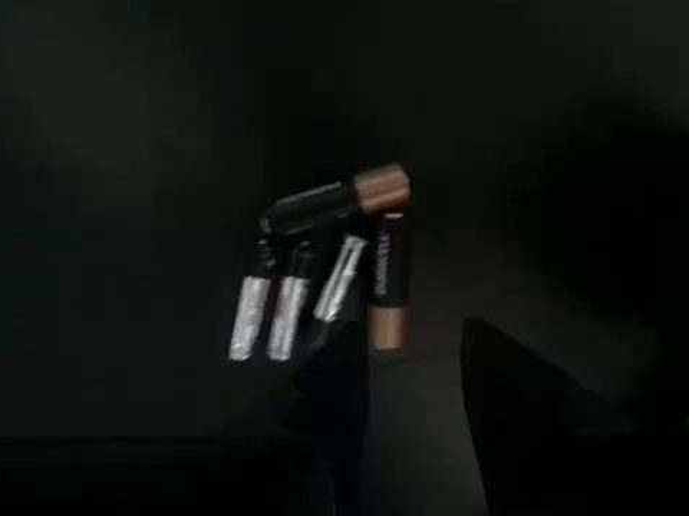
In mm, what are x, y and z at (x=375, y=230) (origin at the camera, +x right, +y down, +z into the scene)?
(11, -10, 163)

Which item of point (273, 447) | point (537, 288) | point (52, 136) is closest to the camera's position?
point (273, 447)

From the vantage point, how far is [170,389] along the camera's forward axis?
0.18 m

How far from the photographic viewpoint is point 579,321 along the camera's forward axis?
19.0 cm

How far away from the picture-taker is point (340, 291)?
16.8 centimetres

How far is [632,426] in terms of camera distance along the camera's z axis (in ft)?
0.19

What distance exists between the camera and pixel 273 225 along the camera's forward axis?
0.509 feet

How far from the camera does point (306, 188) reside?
16.6cm

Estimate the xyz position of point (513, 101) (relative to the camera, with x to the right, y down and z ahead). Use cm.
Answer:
(6.1, -5.7, 16.5)

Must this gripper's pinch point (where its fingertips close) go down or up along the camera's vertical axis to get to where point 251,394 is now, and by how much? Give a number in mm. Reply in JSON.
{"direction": "down", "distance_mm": 35}

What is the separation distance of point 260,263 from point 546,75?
0.12 m

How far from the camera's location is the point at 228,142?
0.16 m

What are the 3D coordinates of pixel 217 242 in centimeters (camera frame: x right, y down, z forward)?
(-4.5, -0.5, 16.7)

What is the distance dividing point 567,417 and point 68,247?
16.3 centimetres

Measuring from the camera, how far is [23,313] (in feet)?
0.55

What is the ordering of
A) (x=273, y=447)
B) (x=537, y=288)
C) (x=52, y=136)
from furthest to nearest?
(x=537, y=288)
(x=52, y=136)
(x=273, y=447)

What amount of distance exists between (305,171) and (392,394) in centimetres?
9.7

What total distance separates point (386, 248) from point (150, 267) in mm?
84

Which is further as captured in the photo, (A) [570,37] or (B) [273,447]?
(A) [570,37]

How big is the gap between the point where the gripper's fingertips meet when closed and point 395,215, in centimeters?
6.1

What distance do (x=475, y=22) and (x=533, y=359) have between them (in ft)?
0.41

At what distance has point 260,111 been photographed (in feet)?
0.52

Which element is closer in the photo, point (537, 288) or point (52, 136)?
point (52, 136)

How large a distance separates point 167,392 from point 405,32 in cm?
15.7

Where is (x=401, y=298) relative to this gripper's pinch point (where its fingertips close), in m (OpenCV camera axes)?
(0.006, -0.004, 0.060)

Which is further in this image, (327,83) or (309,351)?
(309,351)

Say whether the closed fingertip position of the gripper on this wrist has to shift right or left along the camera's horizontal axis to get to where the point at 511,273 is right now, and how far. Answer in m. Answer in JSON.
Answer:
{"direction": "right", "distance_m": 0.052}
